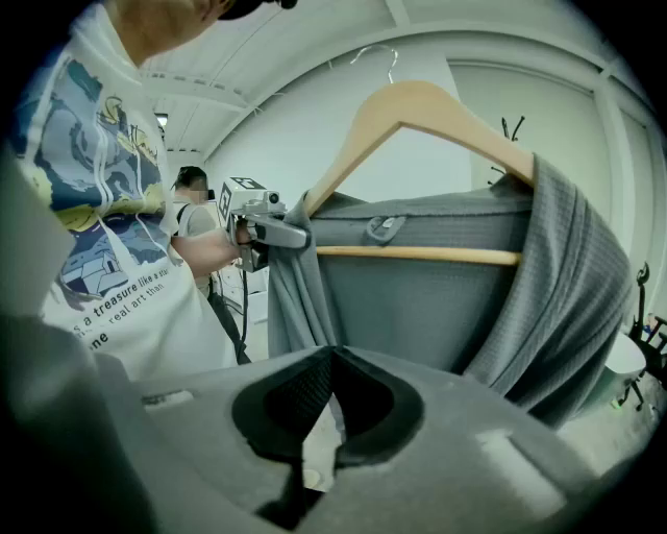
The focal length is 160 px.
How far away does pixel 314,156 sit from the point where this was shot? Roughly is fine.
It's roughly 1.15 m from the lens.

how far away is pixel 262,140 from the camera in this shot
Roughly is fine.
1.35 m from the camera.

Estimate the distance from the camera to pixel 419,164. Roughly is fine.
Roughly 0.83 m.

Camera-to-pixel 461,185 range? Roughly is fine.
0.75 m.

I want to know how far pixel 307,235 is from pixel 461,185. Roughly is fine.
Close to 1.09 m.

